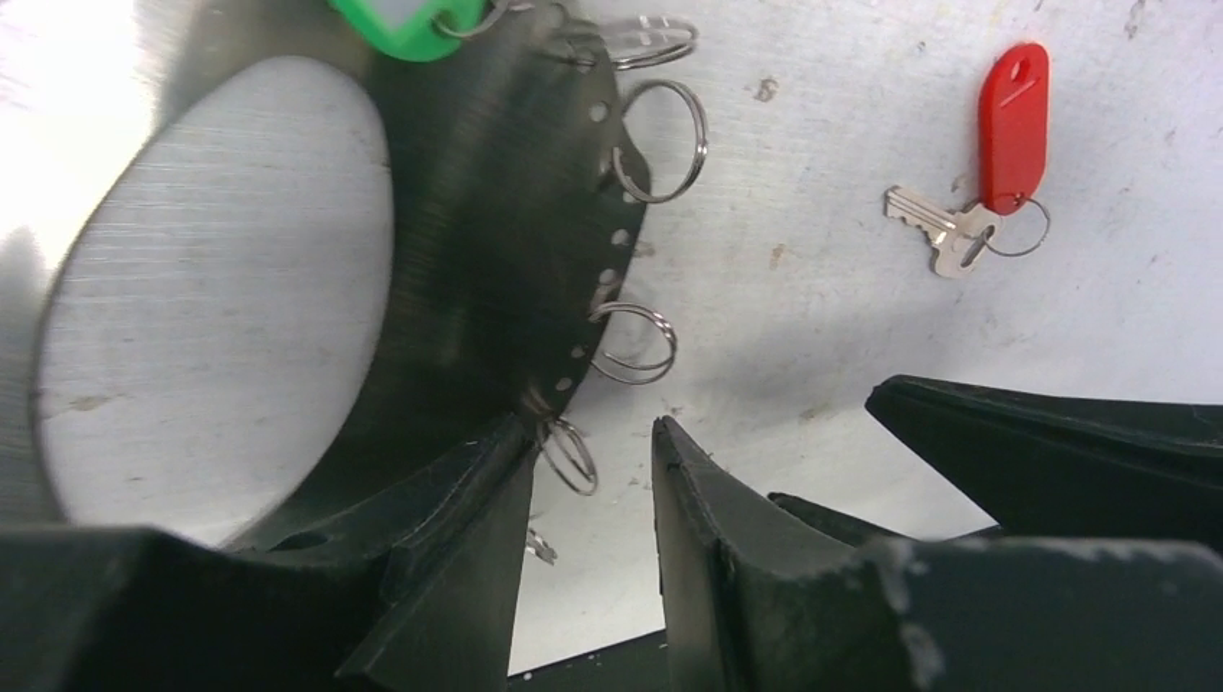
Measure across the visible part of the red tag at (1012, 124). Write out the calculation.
True size ≈ 4.8 cm
Opposite edges: (1010, 212), (1015, 47)
Size in the image = sqrt((1015 - 1010)^2 + (212 - 47)^2) = 165 px
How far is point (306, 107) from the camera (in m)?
0.10
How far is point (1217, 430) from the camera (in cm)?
12.6
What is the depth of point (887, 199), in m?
0.17
